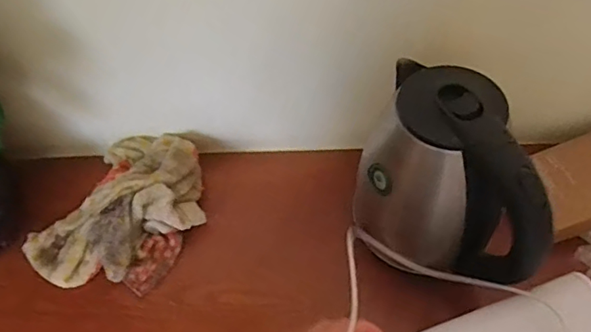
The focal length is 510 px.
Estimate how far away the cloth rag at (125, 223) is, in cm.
60.7
